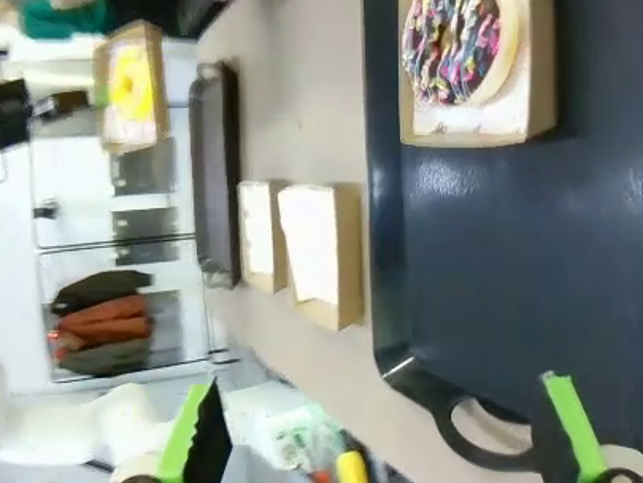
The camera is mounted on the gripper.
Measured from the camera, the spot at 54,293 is 4.1 m away.
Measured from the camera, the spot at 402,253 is 0.5 m away.
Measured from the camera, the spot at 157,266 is 4.3 m away.
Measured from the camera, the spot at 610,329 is 0.3 m away.
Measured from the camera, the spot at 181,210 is 4.5 m away.
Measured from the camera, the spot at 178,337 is 4.4 m away.
